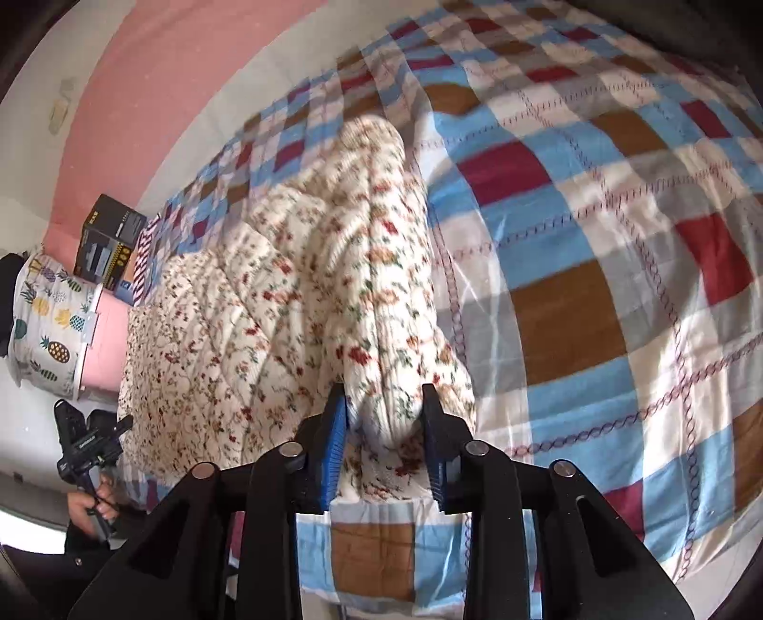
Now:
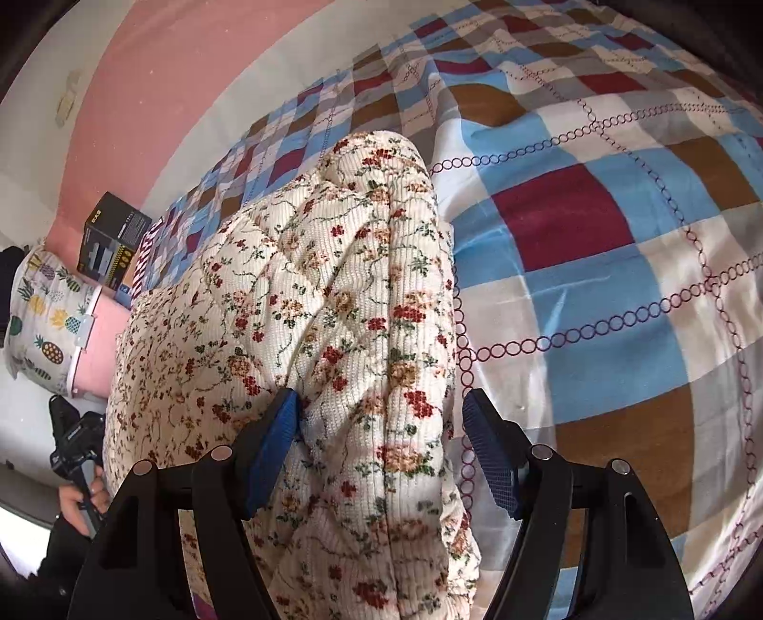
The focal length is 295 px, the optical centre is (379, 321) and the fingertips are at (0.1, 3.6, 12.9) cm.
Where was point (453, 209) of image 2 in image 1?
[430, 177]
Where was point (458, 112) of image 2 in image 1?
[431, 107]
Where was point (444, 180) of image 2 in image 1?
[423, 158]
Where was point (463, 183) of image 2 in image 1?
[436, 159]
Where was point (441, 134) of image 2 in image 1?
[419, 124]
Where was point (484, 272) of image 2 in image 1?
[453, 210]
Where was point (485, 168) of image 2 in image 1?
[451, 147]
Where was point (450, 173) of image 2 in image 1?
[427, 153]
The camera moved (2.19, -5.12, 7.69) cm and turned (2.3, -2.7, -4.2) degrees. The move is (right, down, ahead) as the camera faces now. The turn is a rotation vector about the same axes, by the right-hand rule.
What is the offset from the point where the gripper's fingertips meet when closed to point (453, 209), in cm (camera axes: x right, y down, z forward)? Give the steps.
In image 1: (430, 177)
Lens distortion: too large to triangulate
Depth by eye ≈ 16.8 cm
Right of the camera ≈ 4.6 cm
Down from the camera ≈ -6.9 cm
Offset = (right, down, depth) − fingertips = (4.6, -6.9, 16.8) − (0.1, 3.6, 12.9) = (4.5, -10.5, 3.9) cm
Is that point where the fingertips would close? no
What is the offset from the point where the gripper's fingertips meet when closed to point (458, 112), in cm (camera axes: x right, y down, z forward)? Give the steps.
In image 1: (431, 107)
Lens distortion: too large to triangulate
Depth by eye ≈ 18.3 cm
Right of the camera ≈ 6.3 cm
Down from the camera ≈ -16.4 cm
Offset = (right, down, depth) − fingertips = (6.3, -16.4, 18.3) − (0.1, 3.6, 12.9) = (6.2, -20.0, 5.4) cm
Is that point where the fingertips would close? no
